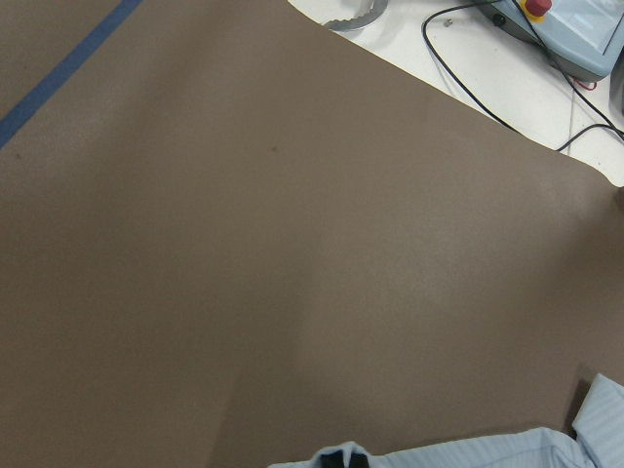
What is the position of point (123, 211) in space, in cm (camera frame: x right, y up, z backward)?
(-9.4, 1.3, -22.4)

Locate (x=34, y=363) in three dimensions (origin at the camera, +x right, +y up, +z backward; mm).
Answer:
(-115, -52, -186)

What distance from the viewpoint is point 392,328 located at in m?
0.243

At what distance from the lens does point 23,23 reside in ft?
0.825

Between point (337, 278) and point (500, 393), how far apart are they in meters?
0.108

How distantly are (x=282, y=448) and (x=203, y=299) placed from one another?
7.6 centimetres

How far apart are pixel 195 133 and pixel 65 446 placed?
164mm

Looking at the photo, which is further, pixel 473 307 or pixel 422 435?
pixel 473 307

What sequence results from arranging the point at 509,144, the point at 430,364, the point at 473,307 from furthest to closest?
the point at 509,144, the point at 473,307, the point at 430,364

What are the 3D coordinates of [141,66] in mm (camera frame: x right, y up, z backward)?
(-99, 99, -263)

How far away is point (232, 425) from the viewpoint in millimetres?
199

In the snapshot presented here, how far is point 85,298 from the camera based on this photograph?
0.664ft

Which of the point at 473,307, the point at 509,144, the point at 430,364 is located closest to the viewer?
the point at 430,364

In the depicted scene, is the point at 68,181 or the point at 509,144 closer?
the point at 68,181

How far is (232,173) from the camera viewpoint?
0.827 feet

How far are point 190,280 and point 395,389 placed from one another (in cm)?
11.6

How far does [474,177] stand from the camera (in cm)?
30.7

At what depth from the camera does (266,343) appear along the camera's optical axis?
8.62 inches

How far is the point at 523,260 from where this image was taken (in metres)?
0.290

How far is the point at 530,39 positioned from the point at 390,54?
0.716ft

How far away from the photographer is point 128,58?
26.3cm

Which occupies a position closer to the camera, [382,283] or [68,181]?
[68,181]

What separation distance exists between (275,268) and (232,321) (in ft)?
0.117
